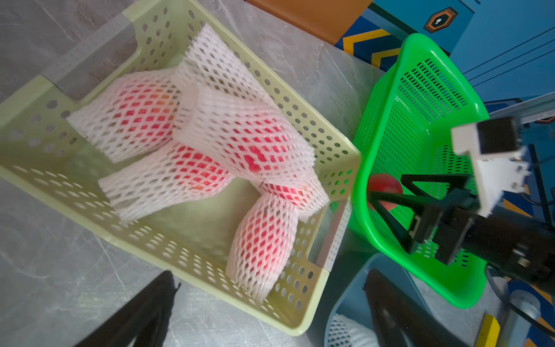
[request] For the next grasp on the netted apples @ <249, 141>, shift left or shift right?
[reply] From what I can see, left.
[request] Tell me whether the jaws would still fall short of the netted apples @ <249, 141> once pushed 200 mm along their axis. (Y/N)
[reply] N
